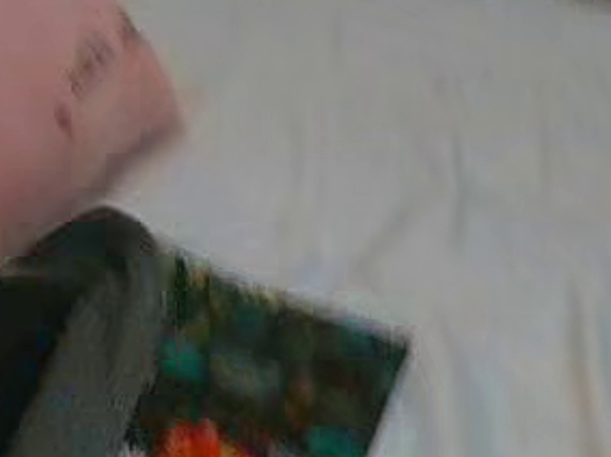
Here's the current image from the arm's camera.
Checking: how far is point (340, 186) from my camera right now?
approximately 547 millimetres
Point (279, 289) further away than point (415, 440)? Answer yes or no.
yes
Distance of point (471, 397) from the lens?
approximately 392 millimetres
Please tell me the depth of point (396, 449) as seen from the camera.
approximately 354 millimetres
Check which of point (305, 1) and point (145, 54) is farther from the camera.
point (305, 1)
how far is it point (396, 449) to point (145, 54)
approximately 263 millimetres
